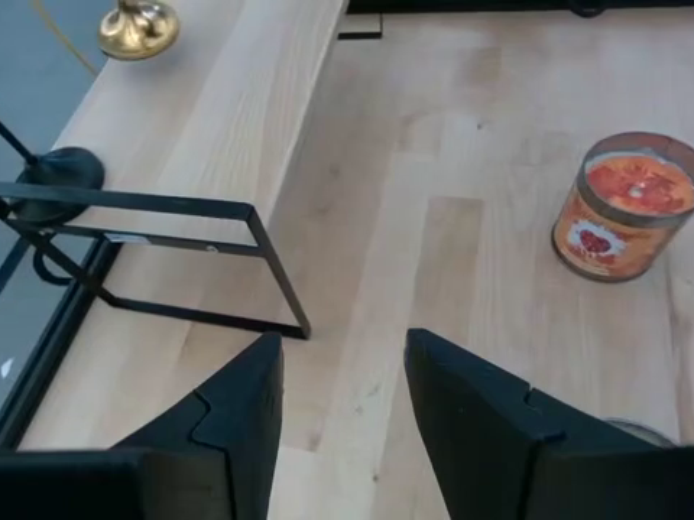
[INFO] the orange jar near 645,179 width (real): 0.075 m
